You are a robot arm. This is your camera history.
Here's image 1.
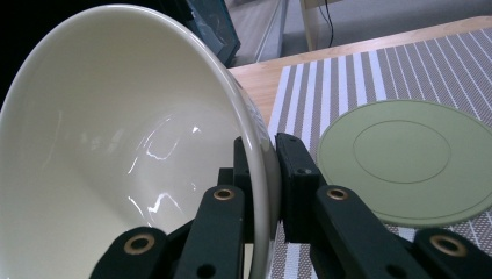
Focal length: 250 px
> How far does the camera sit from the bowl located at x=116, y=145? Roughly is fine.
around 182mm
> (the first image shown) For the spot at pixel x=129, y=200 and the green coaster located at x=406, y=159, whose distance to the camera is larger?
the green coaster located at x=406, y=159
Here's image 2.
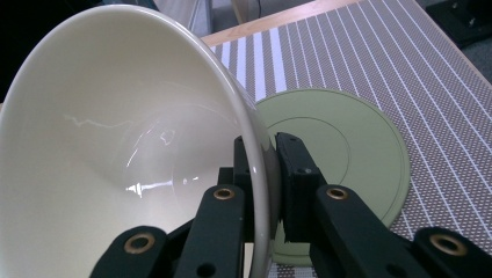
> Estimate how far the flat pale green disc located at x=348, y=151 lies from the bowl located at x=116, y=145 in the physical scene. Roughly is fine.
around 174mm
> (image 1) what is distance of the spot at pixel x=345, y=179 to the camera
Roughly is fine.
around 251mm
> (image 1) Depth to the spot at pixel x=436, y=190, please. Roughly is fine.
around 214mm
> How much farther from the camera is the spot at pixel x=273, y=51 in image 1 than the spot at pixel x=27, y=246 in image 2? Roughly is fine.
1772mm
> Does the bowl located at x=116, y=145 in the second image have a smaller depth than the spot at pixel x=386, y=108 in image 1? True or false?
true
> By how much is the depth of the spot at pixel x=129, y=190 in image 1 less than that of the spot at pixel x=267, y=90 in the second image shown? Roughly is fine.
93mm
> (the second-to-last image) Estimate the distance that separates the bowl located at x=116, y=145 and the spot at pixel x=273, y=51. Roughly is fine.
around 1886mm
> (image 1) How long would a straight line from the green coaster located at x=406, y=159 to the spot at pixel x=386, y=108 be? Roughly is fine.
around 78mm
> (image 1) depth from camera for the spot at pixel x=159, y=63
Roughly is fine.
around 147mm
